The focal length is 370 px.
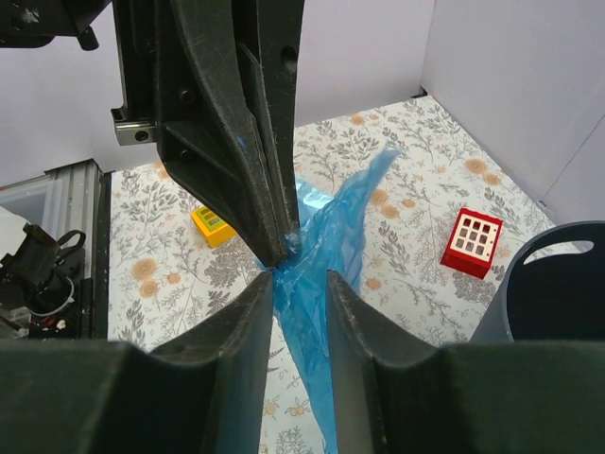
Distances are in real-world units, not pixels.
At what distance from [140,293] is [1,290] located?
0.545 ft

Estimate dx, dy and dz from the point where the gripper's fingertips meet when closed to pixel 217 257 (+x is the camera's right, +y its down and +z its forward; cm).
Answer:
(-13.4, 2.3, 44.2)

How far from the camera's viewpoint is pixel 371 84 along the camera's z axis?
833 mm

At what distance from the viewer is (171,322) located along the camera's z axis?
20.75 inches

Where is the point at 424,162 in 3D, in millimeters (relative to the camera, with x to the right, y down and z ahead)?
(230, -130, 700)

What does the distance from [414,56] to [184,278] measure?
0.671 metres

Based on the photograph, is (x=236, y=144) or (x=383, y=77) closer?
(x=236, y=144)

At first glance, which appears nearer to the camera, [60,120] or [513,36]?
[513,36]

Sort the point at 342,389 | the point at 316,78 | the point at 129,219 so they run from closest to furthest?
the point at 342,389 < the point at 129,219 < the point at 316,78

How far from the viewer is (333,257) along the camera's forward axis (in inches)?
6.01

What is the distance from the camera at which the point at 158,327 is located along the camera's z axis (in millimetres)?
523

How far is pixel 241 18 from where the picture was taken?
136mm

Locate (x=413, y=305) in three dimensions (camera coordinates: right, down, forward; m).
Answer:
(0.156, 0.104, 0.522)

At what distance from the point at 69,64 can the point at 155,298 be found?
1.384 feet

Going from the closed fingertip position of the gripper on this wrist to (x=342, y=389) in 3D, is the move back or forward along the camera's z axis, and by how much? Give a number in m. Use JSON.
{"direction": "back", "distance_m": 0.056}

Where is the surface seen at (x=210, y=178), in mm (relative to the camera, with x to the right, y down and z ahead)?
(-43, -24, 171)

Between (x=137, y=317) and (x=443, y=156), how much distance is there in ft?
1.965

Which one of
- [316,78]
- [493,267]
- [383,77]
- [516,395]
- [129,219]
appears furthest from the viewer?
[383,77]

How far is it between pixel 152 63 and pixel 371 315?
13.2 centimetres

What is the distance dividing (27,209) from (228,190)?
72.0 cm

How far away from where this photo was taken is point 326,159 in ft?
2.363

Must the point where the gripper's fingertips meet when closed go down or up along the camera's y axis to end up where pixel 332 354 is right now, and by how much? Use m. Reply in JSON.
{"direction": "down", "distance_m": 0.022}

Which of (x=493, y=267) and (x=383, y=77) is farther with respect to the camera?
(x=383, y=77)

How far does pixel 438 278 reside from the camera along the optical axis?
54.5 cm

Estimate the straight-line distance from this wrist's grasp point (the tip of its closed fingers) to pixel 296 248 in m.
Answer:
0.013

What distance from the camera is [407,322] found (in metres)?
0.506

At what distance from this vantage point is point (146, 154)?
0.787 metres
